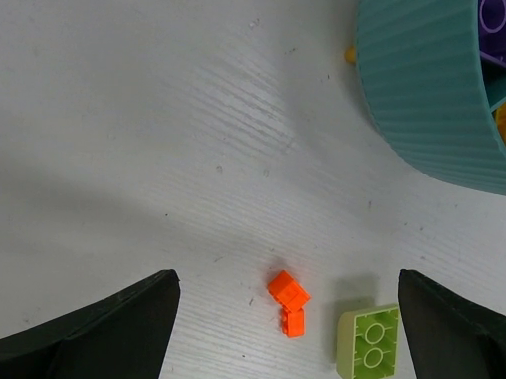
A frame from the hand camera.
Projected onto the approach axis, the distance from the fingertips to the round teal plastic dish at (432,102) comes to 53 millimetres.
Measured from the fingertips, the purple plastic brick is 124 millimetres away.
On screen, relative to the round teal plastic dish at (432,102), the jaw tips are lower.
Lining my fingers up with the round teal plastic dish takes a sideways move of 57 millimetres right.
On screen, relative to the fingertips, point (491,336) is lower.
